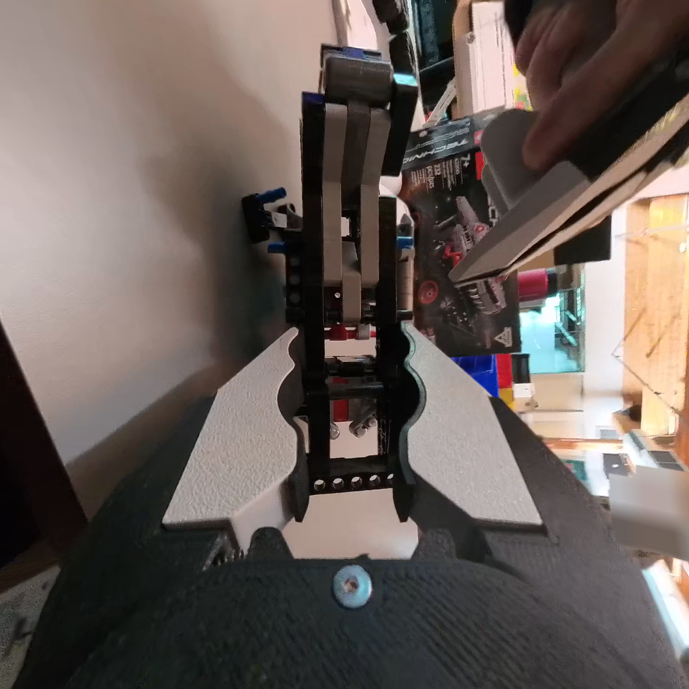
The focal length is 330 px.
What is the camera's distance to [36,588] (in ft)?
0.30

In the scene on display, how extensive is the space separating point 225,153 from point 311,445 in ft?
0.48

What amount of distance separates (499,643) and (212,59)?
231 mm

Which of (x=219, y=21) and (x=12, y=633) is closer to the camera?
(x=12, y=633)

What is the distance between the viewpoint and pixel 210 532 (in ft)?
0.20

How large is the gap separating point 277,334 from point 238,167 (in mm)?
88

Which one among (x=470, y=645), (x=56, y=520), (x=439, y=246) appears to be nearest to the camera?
(x=470, y=645)

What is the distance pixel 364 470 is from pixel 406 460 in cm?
6.9

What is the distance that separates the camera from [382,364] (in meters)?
0.14

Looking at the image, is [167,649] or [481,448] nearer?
[167,649]

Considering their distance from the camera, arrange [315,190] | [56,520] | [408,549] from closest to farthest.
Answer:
[56,520]
[315,190]
[408,549]

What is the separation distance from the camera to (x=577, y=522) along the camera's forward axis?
0.196 feet

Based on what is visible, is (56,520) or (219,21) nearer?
(56,520)

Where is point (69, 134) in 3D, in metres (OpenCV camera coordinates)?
(-0.085, -0.065, 0.107)

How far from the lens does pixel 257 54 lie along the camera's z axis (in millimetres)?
198

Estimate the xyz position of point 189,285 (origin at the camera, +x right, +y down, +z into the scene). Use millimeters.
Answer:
(-65, -24, 141)

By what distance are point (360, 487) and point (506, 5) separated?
0.25 metres

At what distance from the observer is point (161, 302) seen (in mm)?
128

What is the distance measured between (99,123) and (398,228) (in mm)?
122

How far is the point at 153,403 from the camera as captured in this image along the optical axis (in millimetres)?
121

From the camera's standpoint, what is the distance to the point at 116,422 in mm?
109

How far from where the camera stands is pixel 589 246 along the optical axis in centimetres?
145.5

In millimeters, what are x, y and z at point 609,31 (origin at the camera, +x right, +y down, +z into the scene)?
(108, -127, 136)
